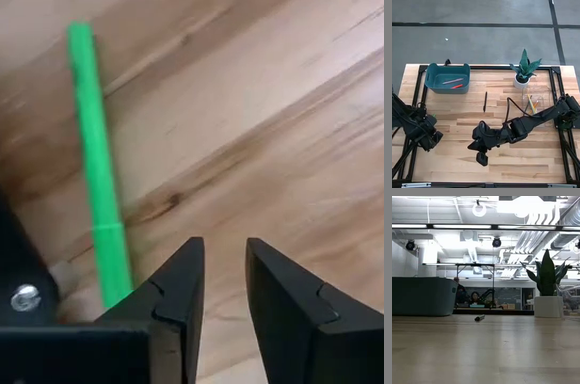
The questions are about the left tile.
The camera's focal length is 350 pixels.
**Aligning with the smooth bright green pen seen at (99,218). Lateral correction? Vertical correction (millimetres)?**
Correction is 46 mm to the left and 4 mm up.

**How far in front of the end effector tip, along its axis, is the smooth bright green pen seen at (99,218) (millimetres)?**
That'd be 19 mm.

